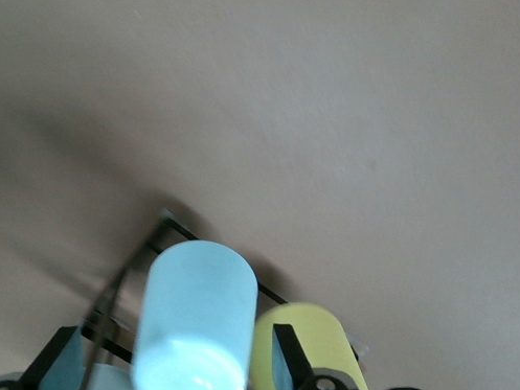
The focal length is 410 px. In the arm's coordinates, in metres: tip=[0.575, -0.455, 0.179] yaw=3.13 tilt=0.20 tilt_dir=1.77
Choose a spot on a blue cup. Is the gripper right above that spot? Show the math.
Blue cup: at (195, 335)
Going straight down, the gripper lands at: (179, 250)
Gap right in the picture: about 0.007 m
Gap up in the picture: about -0.020 m
Picture right, in the arm's axes = (cos(yaw), sin(yaw)) = (cos(3.13), sin(3.13)) = (-1.000, 0.012)
Picture up, in the arm's axes = (-sin(yaw), cos(yaw)) = (-0.012, -1.000)
Move = gap right * picture right + gap up * picture up = 0.007 * (-1.000, 0.012) + (-0.020) * (-0.012, -1.000) = (-0.007, 0.020) m
Goal = tip + move = (0.575, -0.455) + (-0.007, 0.020) = (0.568, -0.435) m
Distance to move = sqrt((-0.007)^2 + 0.020^2) = 0.021 m
Lined up (within 0.02 m)? 0.021 >= 0.02, so no
